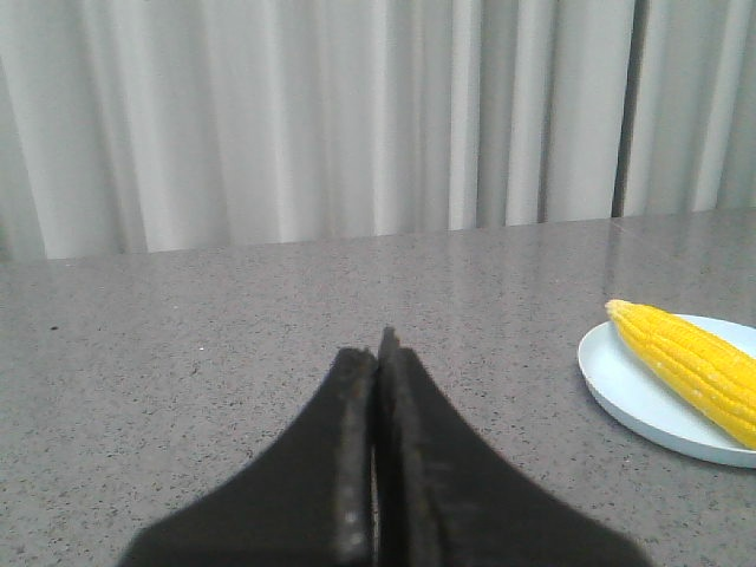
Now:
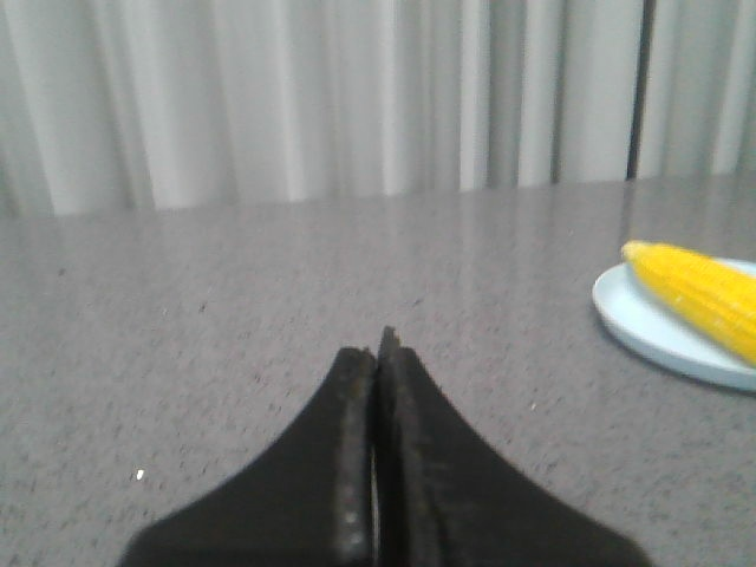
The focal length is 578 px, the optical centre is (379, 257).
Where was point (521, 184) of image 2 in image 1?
[509, 224]
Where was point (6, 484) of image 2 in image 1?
out of view
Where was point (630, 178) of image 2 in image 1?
[615, 217]
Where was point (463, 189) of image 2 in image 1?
[452, 229]
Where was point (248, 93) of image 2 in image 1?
[240, 139]
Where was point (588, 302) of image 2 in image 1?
[574, 363]
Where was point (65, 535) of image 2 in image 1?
out of view
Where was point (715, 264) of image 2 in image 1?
[694, 328]
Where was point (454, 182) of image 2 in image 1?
[443, 221]
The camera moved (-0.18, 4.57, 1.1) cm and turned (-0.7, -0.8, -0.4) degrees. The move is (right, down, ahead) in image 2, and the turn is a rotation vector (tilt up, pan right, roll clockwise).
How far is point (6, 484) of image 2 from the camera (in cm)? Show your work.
In image 1: out of view, so can't triangulate
Depth by eye ≈ 30.6 cm
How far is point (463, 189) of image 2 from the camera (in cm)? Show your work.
In image 1: (452, 229)
Lens distortion: small
With the camera's turn undone = (452, 229) rotated by (0.7, 0.8, 0.4) degrees = (460, 222)
Shift in y = 222 - 189 = 33 px
Pixels from centre = 222 - 257 = -35 px
Depth = (focal length · move down - pixels from centre · move ahead) / shift = (578 · 4.57 - (-35) · 1.1) / 33 = (2641.46 - (-38.5)) / 33 = 2679.96 / 33 = 81.2 cm
